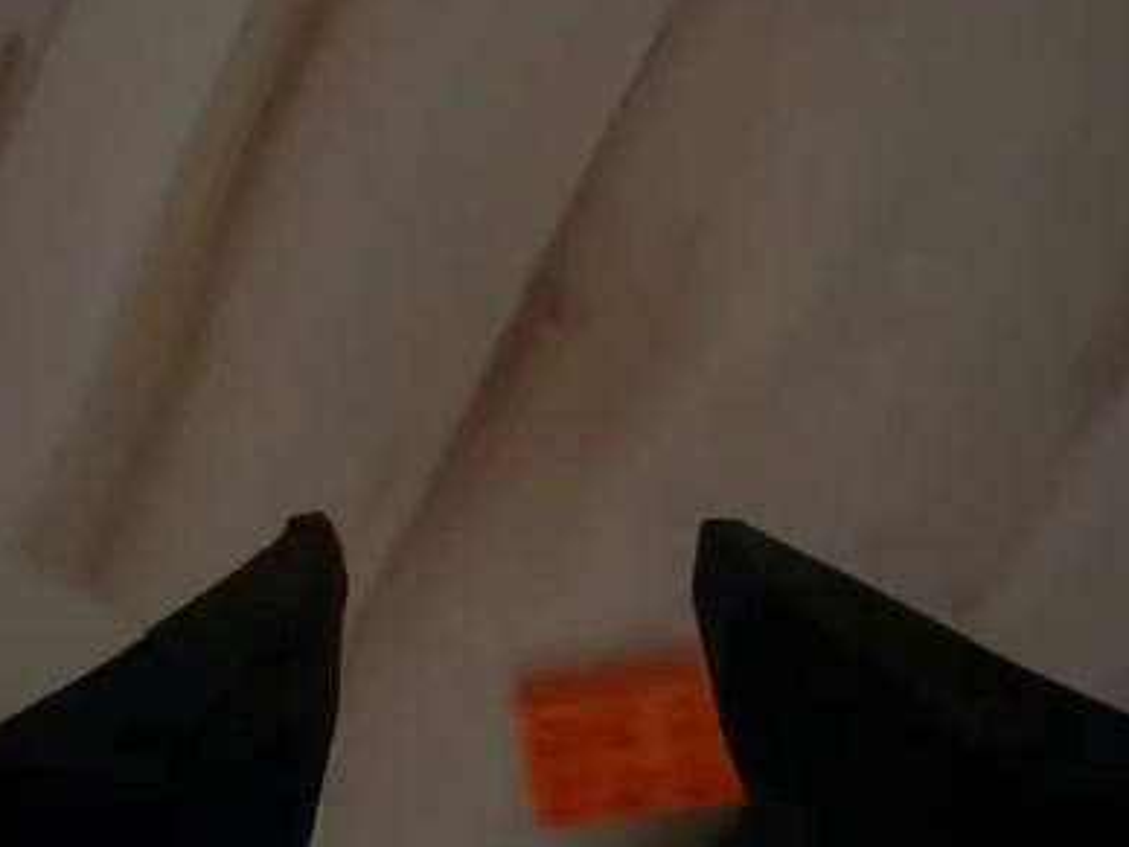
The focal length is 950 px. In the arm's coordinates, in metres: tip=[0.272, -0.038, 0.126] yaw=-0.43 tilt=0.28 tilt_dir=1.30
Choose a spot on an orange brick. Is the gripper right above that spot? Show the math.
Orange brick: pixel (624, 743)
Where the gripper would land: (512, 445)
Offset right in the image ≈ 0.027 m
Offset up in the image ≈ -0.071 m
Image right, in the arm's axes = (cos(yaw), sin(yaw)) = (cos(-0.43), sin(-0.43)) = (0.909, -0.417)
Image up, in the arm's axes = (-sin(yaw), cos(yaw)) = (0.417, 0.909)
Move = offset right * image right + offset up * image up = 0.027 * (0.909, -0.417) + (-0.071) * (0.417, 0.909) = (-0.005, -0.076) m
Target = tip + move = (0.272, -0.038) + (-0.005, -0.076) = (0.267, -0.114) m
Length of the move = sqrt((-0.005)^2 + (-0.076)^2) = 0.076 m
Lined up (within 0.02 m)? 0.076 >= 0.02, so no
